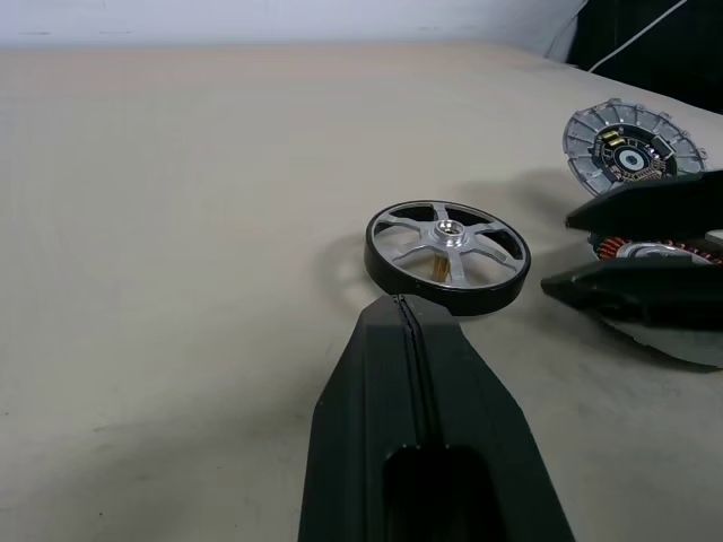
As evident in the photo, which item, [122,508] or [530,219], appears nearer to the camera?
[122,508]

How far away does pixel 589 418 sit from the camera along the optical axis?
16.8 centimetres

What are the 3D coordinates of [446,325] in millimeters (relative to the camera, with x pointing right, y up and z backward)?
(15, -9, -78)

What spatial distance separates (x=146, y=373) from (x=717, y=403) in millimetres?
228

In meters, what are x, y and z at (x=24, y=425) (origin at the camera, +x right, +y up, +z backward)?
(-0.113, -0.050, -0.146)

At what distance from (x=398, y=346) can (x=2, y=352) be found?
0.176 meters

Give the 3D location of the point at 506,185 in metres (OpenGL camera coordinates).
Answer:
(0.108, 0.066, -0.328)

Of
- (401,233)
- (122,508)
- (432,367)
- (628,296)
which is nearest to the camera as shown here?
(432,367)

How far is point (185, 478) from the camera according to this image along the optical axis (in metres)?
0.136

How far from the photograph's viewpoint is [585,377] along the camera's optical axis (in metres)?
0.185

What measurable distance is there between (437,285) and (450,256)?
0.070 ft

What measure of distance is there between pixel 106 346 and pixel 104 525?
0.073 metres

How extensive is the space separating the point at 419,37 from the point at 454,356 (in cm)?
85.8

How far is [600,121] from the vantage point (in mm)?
269

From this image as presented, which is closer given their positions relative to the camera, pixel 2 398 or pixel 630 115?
pixel 2 398

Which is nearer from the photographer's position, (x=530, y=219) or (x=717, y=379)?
(x=717, y=379)

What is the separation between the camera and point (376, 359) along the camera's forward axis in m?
0.069

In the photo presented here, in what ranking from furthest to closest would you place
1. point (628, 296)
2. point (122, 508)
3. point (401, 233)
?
1. point (401, 233)
2. point (628, 296)
3. point (122, 508)

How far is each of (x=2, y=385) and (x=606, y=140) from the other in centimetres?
32.1

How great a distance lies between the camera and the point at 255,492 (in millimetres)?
134

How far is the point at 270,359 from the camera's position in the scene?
178 millimetres

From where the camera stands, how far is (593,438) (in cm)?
16.1

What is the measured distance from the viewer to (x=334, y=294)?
8.46 inches
